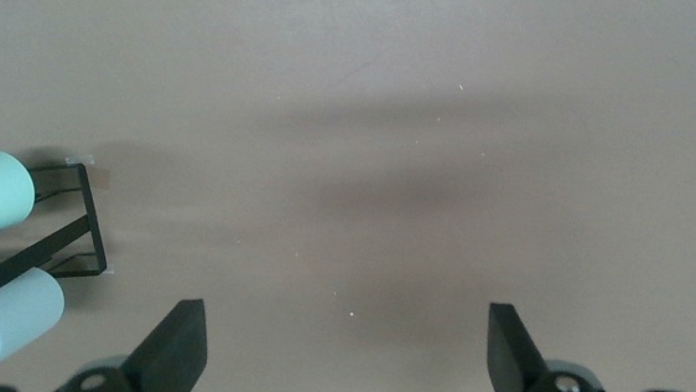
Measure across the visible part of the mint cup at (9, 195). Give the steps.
True span ≈ 6.7 cm
Edge pixels: (9, 154), (9, 226)
Span in the image = 226 - 154 = 72 px
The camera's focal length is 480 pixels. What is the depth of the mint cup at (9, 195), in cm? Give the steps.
Depth = focal length * true span / span in the image = 480 * 6.7 / 72 = 44.7 cm
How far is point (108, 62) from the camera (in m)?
0.51
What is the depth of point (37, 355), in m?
0.58
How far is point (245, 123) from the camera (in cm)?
52.9
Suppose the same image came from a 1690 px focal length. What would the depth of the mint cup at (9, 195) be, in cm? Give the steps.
Depth = focal length * true span / span in the image = 1690 * 6.7 / 72 = 157.3 cm
